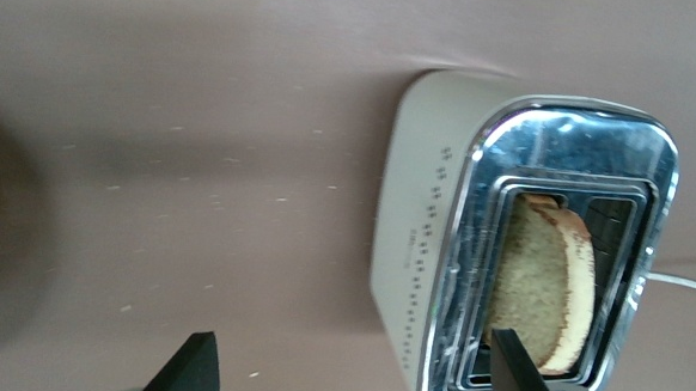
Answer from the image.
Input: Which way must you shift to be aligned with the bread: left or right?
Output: right
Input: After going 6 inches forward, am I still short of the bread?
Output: no
